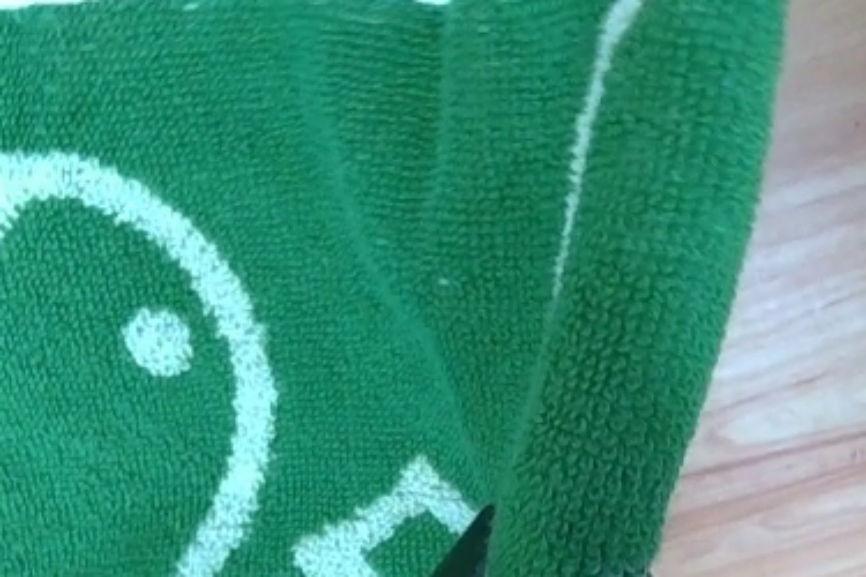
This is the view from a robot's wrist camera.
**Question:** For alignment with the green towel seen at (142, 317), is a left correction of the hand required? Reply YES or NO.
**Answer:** YES

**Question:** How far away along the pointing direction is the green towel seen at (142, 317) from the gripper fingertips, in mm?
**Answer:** 34 millimetres

